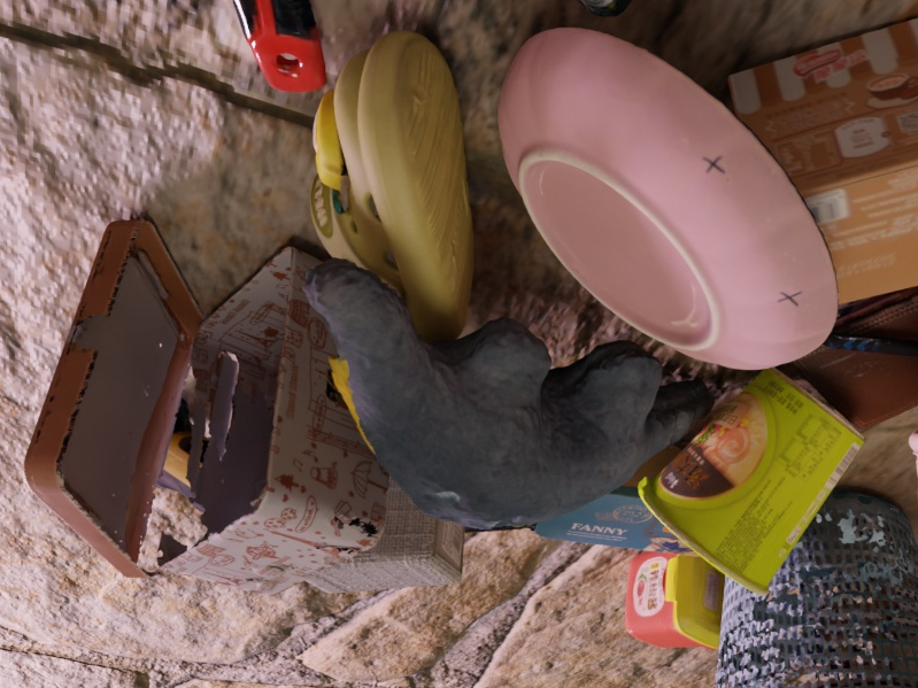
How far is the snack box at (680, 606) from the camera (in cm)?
94.5
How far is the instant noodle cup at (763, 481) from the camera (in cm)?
70.0
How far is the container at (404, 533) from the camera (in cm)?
82.2
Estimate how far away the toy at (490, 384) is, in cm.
60.5
